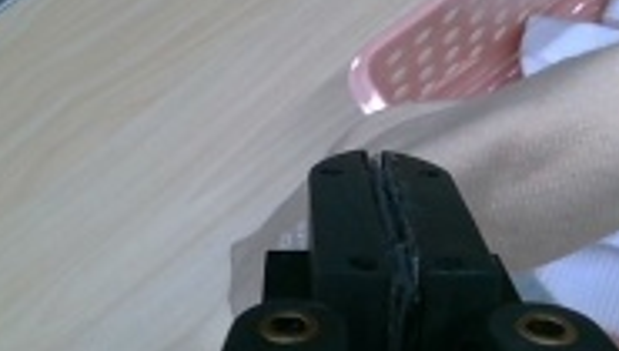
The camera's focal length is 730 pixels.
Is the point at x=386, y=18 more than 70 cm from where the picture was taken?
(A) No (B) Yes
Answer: (A) No
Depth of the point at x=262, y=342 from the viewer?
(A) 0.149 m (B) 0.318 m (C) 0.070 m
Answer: (C) 0.070 m
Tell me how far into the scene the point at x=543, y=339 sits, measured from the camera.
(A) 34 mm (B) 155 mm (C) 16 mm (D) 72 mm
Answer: (D) 72 mm
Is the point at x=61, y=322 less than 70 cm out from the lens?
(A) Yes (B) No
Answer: (A) Yes
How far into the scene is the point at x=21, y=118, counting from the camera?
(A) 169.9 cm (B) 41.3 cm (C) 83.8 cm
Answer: (B) 41.3 cm
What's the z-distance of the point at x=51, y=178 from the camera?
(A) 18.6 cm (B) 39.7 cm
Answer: (B) 39.7 cm
